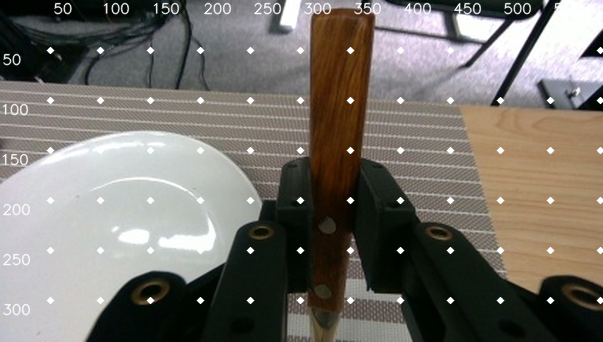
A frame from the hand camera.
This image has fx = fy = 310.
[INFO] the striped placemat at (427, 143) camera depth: 24.5cm.
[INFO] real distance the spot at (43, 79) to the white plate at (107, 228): 133.7cm.
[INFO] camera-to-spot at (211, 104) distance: 26.8cm.
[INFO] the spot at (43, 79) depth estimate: 116.3cm.
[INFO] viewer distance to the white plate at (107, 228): 20.4cm.
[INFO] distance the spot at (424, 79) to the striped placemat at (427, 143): 101.3cm.
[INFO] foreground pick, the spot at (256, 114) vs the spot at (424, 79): The spot at (256, 114).
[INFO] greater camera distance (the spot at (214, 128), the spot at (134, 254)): The spot at (214, 128).
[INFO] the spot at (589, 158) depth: 23.6cm.
